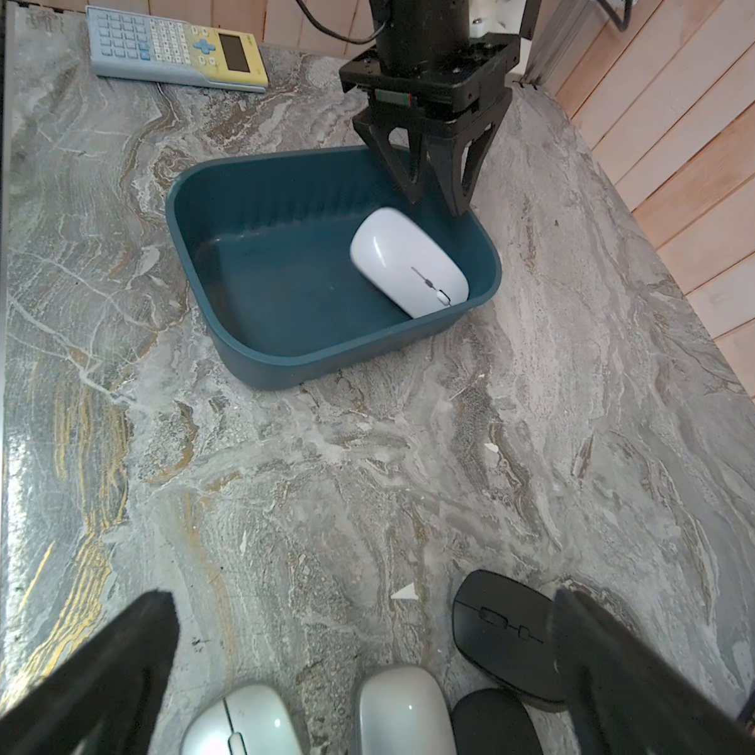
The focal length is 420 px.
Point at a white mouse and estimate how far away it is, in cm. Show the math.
Pixel: (397, 255)
Opposite edges: (383, 292), (433, 242)
Apparent span = √((433 − 383)² + (292 − 242)²) = 71 px
Actual span ≈ 6.5 cm
Depth = focal length × actual span / apparent span = 420 × 6.5 / 71 = 38.5 cm
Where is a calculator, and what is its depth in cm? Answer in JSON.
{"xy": [146, 48], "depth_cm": 41.0}
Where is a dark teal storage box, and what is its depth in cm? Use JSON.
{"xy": [267, 216], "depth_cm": 36.1}
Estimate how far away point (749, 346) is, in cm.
50.9
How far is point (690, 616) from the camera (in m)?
0.341
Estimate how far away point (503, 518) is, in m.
0.327
